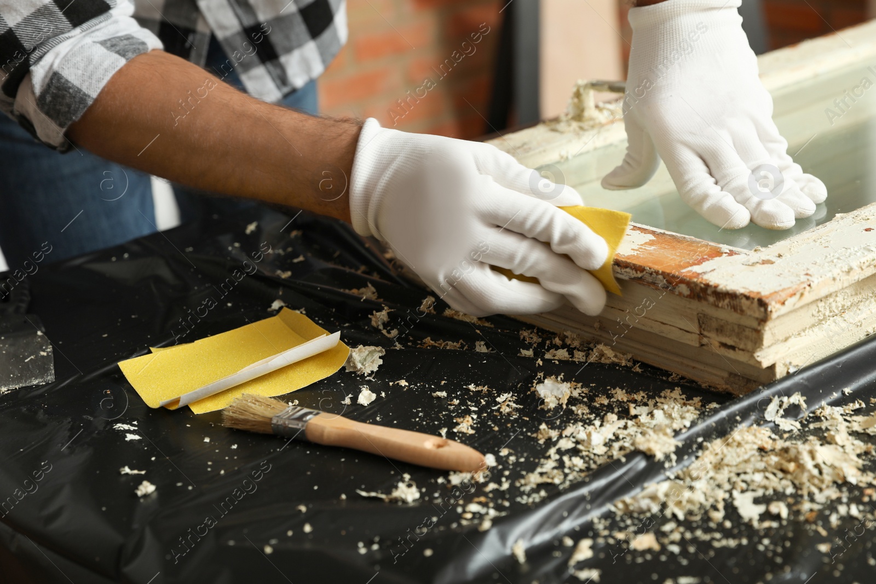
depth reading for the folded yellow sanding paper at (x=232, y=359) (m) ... 0.781
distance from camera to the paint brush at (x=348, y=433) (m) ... 0.657
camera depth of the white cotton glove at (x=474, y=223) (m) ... 0.721
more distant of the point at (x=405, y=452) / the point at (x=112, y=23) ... point at (x=112, y=23)
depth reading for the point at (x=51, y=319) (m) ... 0.886
